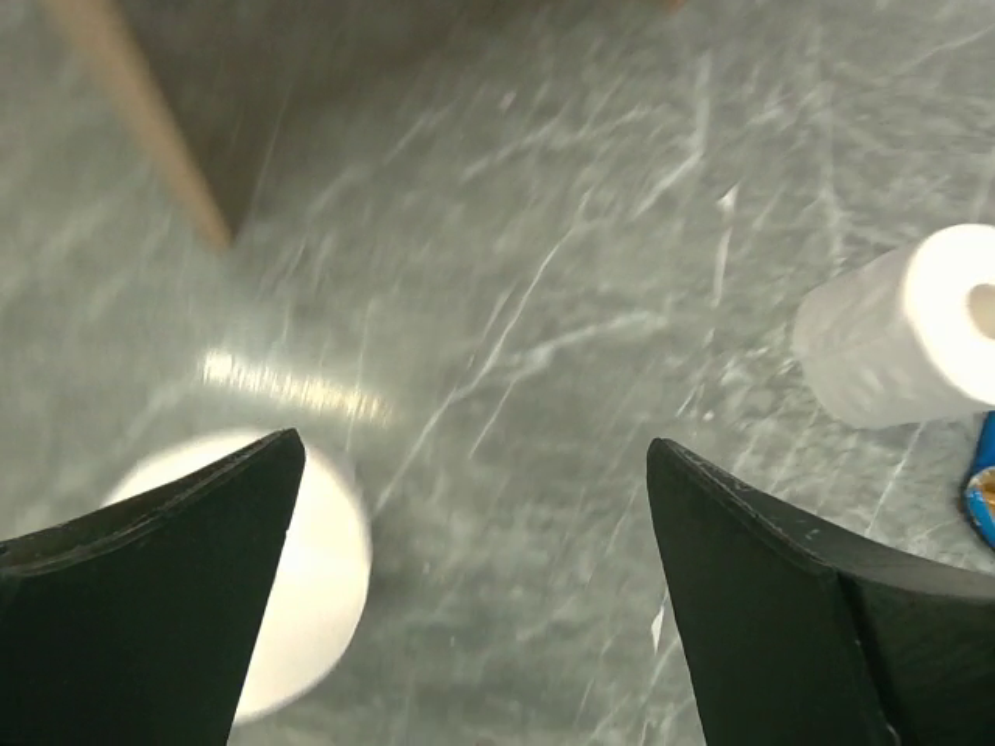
- How much do the fingers need to go left or right to get in line with the bare white roll at pixel (893, 342)?
- Right 23.5 centimeters
- In the approach direction, what's the distance between the fingertips and the bare white roll at pixel (893, 342)?
- Roughly 16.0 centimeters
